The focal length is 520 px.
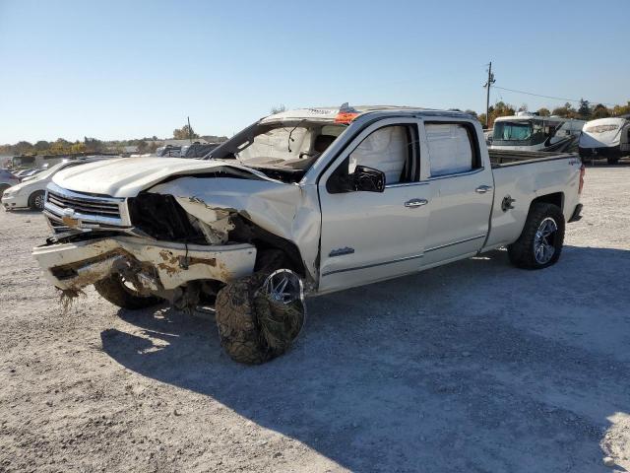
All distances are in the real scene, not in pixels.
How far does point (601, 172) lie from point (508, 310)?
18.6m

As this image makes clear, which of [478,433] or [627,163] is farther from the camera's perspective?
[627,163]

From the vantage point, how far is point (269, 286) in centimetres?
405

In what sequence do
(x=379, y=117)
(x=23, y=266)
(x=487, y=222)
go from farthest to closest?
1. (x=23, y=266)
2. (x=487, y=222)
3. (x=379, y=117)

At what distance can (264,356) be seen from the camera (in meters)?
4.01

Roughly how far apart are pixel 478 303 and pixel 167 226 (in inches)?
128

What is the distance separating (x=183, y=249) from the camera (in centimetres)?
379

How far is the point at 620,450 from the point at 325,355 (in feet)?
6.86

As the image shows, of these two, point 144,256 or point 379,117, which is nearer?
point 144,256

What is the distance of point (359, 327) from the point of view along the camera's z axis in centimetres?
478

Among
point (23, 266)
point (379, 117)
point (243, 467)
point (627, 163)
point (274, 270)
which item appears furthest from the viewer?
point (627, 163)

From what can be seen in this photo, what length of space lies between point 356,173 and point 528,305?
7.90 feet

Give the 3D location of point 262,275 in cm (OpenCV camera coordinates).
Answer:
(-40, 30, 399)

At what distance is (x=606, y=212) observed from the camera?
10781mm

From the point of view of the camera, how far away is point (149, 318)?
5.09 meters

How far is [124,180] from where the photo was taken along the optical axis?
151 inches

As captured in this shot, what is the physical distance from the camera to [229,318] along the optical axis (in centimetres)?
387

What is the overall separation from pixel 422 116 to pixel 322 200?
63.7 inches

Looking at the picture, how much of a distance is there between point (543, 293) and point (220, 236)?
3.75m

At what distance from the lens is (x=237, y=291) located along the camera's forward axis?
3.83 m

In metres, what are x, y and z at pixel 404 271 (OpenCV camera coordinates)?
(0.87, 0.34, 5.08)

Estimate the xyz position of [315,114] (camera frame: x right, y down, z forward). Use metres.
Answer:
(0.01, -1.25, 5.38)

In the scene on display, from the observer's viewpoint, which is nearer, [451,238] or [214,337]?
[214,337]
